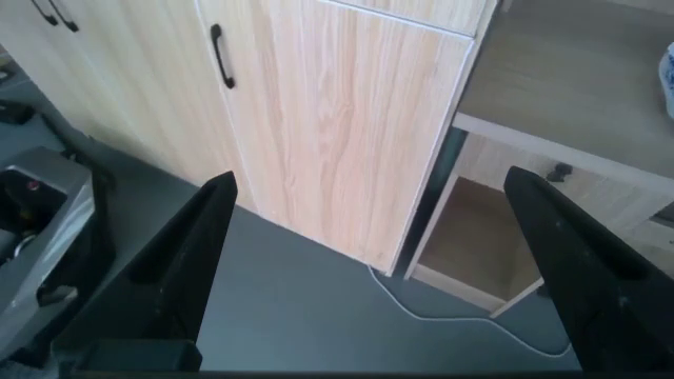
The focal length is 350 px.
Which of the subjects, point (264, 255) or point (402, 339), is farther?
point (264, 255)

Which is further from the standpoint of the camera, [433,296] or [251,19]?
[433,296]

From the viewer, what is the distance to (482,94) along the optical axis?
542mm

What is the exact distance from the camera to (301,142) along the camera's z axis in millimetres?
716

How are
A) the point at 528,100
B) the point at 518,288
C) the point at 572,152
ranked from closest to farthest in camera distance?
the point at 572,152 < the point at 528,100 < the point at 518,288

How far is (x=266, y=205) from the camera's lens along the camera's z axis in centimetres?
99.2

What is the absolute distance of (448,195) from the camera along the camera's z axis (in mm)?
706

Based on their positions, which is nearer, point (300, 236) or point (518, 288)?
point (518, 288)

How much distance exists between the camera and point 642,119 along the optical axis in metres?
0.53

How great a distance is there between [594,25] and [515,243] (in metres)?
0.60

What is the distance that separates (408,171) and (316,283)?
55.2 cm

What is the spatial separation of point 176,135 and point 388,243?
2.034 feet

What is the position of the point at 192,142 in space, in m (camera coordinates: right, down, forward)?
(-0.375, -0.135, 0.904)

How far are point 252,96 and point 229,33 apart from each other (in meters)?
0.12

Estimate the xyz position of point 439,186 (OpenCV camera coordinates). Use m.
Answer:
(0.223, -0.016, 0.753)

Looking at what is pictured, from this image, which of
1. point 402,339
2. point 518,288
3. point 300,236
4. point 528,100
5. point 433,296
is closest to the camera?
point 528,100

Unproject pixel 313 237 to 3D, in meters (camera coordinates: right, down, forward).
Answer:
(-0.067, 0.125, 1.016)

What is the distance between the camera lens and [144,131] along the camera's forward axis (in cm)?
97.6

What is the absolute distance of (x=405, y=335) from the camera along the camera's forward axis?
99.2cm

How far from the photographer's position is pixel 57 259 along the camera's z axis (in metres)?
0.84

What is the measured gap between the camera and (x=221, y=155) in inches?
35.07

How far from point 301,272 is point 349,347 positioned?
0.861 ft

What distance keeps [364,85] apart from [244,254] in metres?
0.74
